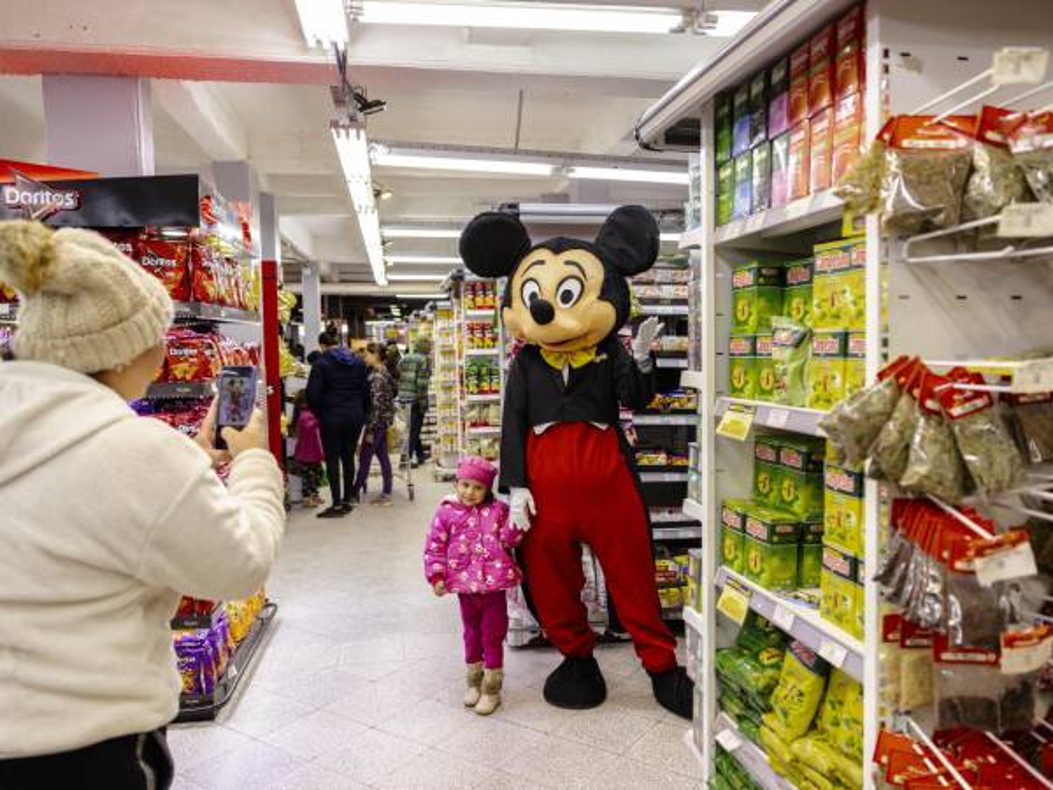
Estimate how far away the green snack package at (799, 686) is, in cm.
213.5
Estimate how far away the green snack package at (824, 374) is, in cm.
189.5
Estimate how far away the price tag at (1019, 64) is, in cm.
126.6
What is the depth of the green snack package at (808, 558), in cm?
225.2
